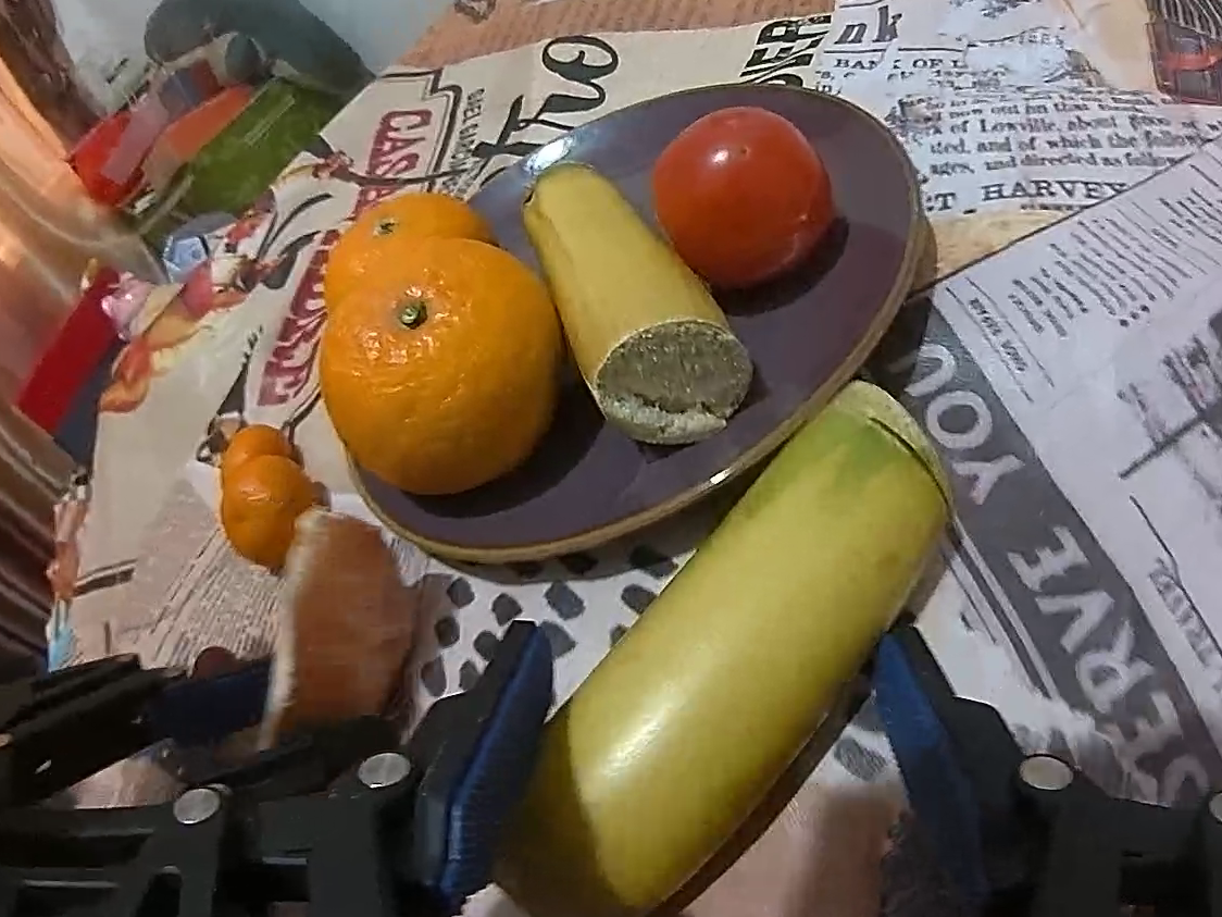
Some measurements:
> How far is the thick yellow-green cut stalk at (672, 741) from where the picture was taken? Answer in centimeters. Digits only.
9.7
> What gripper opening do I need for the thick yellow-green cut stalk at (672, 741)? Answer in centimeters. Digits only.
3.5
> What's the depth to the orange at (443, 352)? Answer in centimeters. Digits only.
14.0
